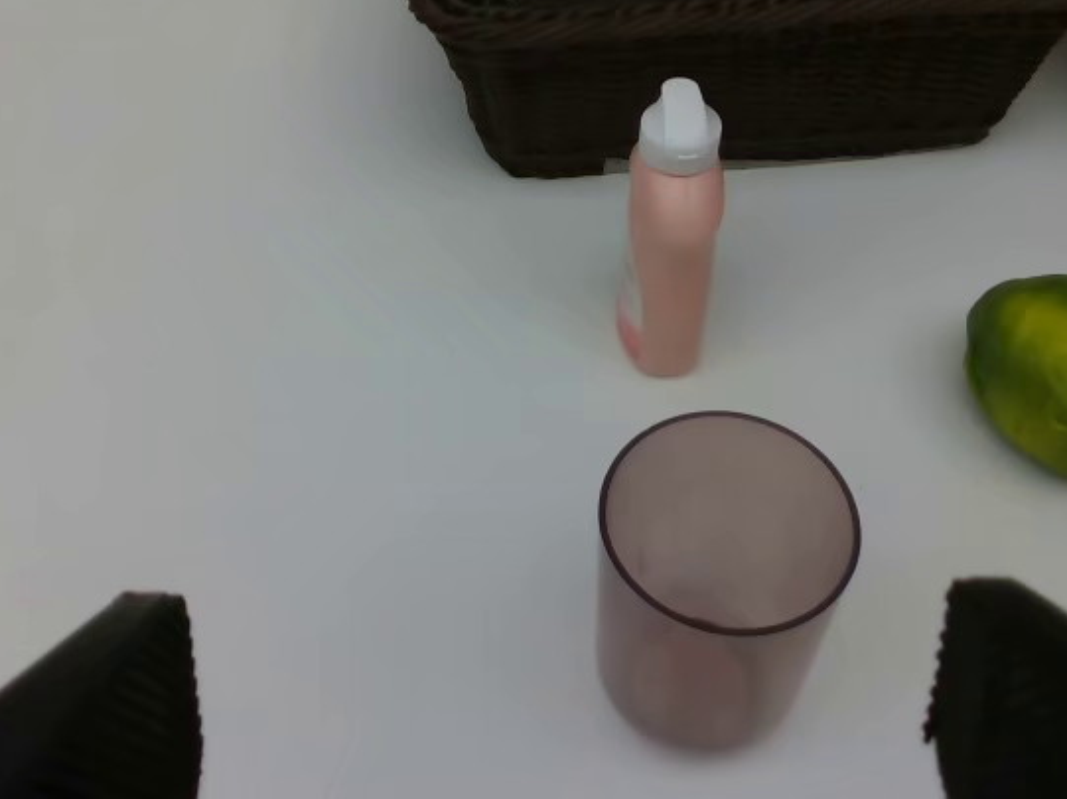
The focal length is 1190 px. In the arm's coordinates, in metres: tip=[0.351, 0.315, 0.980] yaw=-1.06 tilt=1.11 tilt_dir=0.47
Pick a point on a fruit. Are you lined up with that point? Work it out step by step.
Fruit: pixel (1058, 363)
Where the gripper would land if lowered vertically: below the image
Error right in the image ≈ 0.193 m
Error up in the image ≈ 0.200 m
Image right, in the arm's axes = (cos(yaw), sin(yaw)) = (cos(-1.06), sin(-1.06)) = (0.489, -0.872)
Image up, in the arm's axes = (-sin(yaw), cos(yaw)) = (0.872, 0.489)
Move = error right × image right + error up × image up = 0.193 × (0.489, -0.872) + 0.200 × (0.872, 0.489) = (0.269, -0.070) m
New position = tip + move = (0.351, 0.315) + (0.269, -0.070) = (0.620, 0.245) m
Length of the move = √(0.269² + (-0.070)²) = 0.278 m
Lined up (within 0.02 m)? 0.278 ≥ 0.02, so no
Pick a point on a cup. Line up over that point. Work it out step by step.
Cup: pixel (728, 521)
Where the gripper would land if lowered vertically: below the image
Error right in the image ≈ 0.074 m
Error up in the image ≈ 0.138 m
Image right, in the arm's axes = (cos(yaw), sin(yaw)) = (cos(-1.06), sin(-1.06)) = (0.489, -0.872)
Image up, in the arm's axes = (-sin(yaw), cos(yaw)) = (0.872, 0.489)
Move = error right × image right + error up × image up = 0.074 × (0.489, -0.872) + 0.138 × (0.872, 0.489) = (0.157, 0.003) m
New position = tip + move = (0.351, 0.315) + (0.157, 0.003) = (0.508, 0.318) m
Length of the move = √(0.157² + 0.003²) = 0.157 m
Lined up to begin with (within 0.02 m)? 0.157 ≥ 0.02, so no
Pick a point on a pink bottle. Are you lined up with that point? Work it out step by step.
Pink bottle: pixel (675, 168)
Where the gripper would land if lowered vertically: below the image
Error right in the image ≈ 0.059 m
Error up in the image ≈ 0.249 m
Image right, in the arm's axes = (cos(yaw), sin(yaw)) = (cos(-1.06), sin(-1.06)) = (0.489, -0.872)
Image up, in the arm's axes = (-sin(yaw), cos(yaw)) = (0.872, 0.489)
Move = error right × image right + error up × image up = 0.059 × (0.489, -0.872) + 0.249 × (0.872, 0.489) = (0.246, 0.070) m
New position = tip + move = (0.351, 0.315) + (0.246, 0.070) = (0.597, 0.385) m
Length of the move = √(0.246² + 0.070²) = 0.256 m
Lined up (within 0.02 m)? 0.256 ≥ 0.02, so no
